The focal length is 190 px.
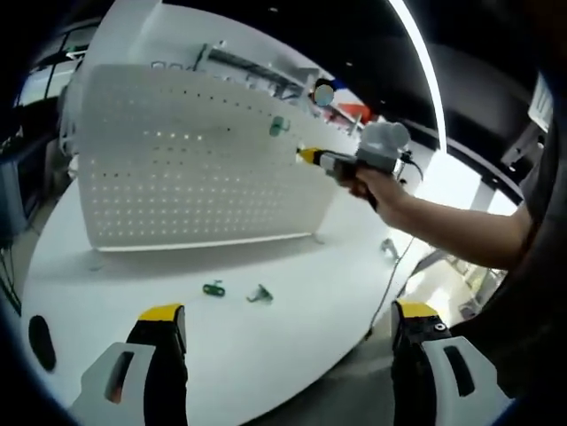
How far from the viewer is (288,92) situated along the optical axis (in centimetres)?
272.5

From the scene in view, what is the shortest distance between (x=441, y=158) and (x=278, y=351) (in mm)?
5792

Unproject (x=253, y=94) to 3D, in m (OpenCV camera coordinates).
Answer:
(-0.062, -0.234, 0.302)

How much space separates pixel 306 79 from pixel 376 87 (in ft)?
5.177

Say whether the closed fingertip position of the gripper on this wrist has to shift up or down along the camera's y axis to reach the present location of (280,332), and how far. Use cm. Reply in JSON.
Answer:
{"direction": "down", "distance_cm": 16.6}

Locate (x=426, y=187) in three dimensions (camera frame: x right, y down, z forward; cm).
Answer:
(379.7, -79.4, 402.6)

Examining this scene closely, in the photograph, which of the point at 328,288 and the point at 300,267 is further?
the point at 300,267

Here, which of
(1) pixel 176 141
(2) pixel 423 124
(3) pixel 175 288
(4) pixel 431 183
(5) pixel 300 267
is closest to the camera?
(1) pixel 176 141

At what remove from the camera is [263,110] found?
0.334 meters

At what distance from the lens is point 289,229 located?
603 millimetres

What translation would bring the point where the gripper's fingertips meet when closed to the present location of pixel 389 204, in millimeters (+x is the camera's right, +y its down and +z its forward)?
(149, -68, 115)

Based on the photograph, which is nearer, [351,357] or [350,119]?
[351,357]

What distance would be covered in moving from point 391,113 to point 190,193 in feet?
16.346

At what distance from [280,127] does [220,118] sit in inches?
5.38

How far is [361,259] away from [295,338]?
1.505 ft

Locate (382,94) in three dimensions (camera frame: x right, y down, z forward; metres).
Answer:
(2.007, -2.558, 2.950)

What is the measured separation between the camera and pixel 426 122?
10.148 ft

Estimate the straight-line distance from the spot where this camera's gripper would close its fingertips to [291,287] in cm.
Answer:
32.6

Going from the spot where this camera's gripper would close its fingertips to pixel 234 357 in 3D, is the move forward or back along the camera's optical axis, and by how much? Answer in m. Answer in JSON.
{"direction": "forward", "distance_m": 0.108}

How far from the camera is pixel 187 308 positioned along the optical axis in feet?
0.906

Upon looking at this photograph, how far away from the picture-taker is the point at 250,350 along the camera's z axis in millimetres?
256

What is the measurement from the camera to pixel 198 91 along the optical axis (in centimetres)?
24.3

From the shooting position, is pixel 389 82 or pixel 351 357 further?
pixel 389 82

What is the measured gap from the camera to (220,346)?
0.789 feet

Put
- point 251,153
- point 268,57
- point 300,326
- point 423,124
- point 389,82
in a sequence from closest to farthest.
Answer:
1. point 300,326
2. point 251,153
3. point 268,57
4. point 389,82
5. point 423,124

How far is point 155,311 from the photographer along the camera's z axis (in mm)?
75

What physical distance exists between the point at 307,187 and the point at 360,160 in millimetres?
287
